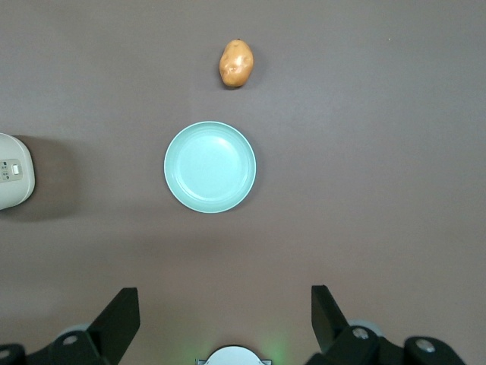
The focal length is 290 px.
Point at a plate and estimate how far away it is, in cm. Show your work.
Pixel: (209, 163)
Opposite edges: (164, 166), (255, 166)
Apparent size = 255 − 164 = 91 px
Actual size ≈ 19.6 cm
Distance from the camera = focal length × actual size ÷ apparent size = 290 × 19.6 ÷ 91 = 62.5 cm
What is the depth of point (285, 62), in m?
0.63
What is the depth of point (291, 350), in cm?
71.4
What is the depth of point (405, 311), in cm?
70.5
